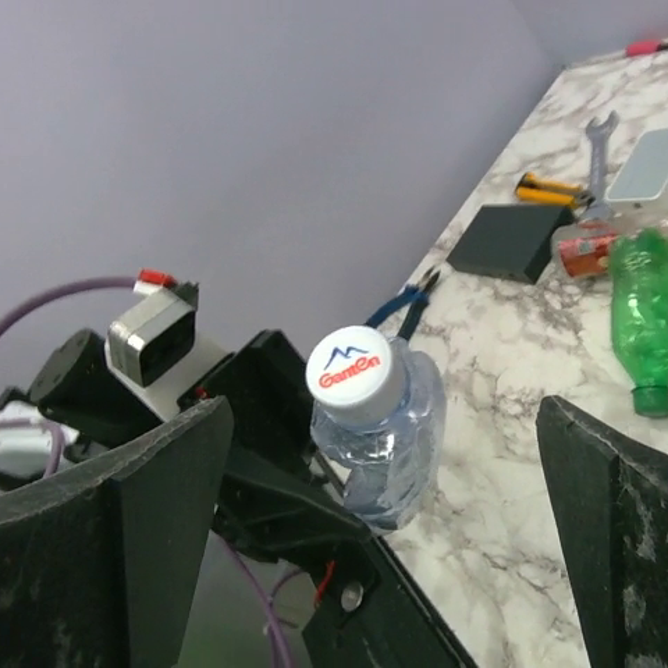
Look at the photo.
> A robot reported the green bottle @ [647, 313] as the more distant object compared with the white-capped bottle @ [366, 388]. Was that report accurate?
Yes.
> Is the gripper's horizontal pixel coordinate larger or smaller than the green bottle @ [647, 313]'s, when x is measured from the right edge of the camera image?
Larger.
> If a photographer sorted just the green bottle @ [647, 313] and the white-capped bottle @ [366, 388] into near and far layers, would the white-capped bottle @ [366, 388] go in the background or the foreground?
The foreground.
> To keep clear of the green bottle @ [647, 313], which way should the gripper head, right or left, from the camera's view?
Left.
